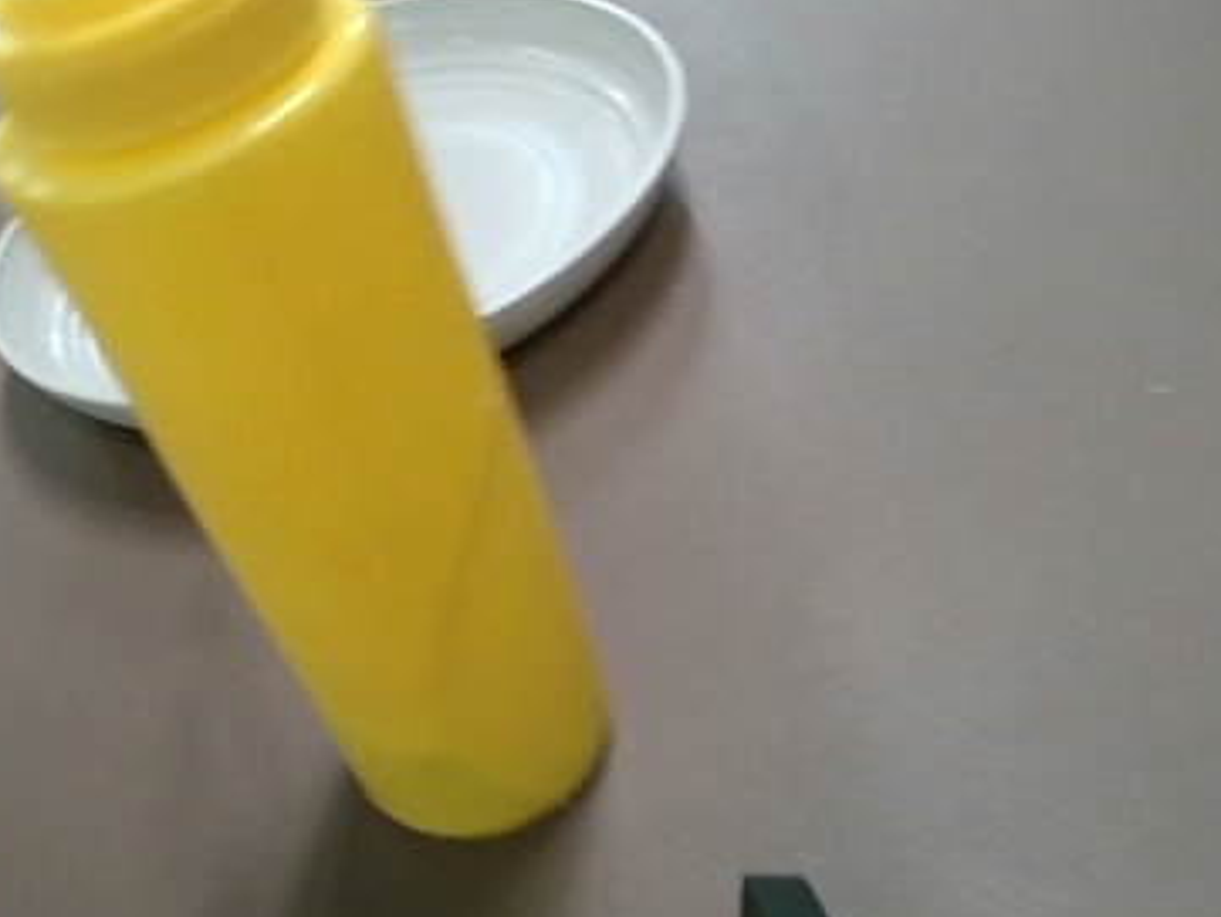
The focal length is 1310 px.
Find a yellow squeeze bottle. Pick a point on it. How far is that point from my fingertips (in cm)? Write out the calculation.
Where the fingertips would meet: pixel (369, 901), depth: about 16.4 cm
Yellow squeeze bottle: pixel (201, 150), depth: about 13.2 cm
Forward = object depth - fingertip depth = 13.2 - 16.4 = -3.2 cm
Right of the fingertips: about -1.5 cm
Down from the fingertips: about -8.7 cm
Straight-line distance = sqrt(forward^2 + right^2 + down^2) = sqrt((-3.2)^2 + (-1.5)^2 + (-8.7)^2) = 9.4 cm
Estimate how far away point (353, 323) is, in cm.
15.0
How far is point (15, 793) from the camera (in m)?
0.26
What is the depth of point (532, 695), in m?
0.20
